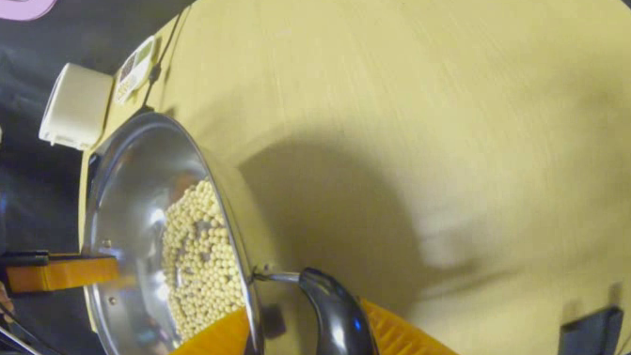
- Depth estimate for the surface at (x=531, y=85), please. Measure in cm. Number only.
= 19.8
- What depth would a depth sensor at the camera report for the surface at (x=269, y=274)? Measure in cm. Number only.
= 12.1
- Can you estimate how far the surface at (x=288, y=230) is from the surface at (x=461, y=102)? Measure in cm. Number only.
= 21.3
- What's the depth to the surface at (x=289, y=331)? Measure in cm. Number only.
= 12.6
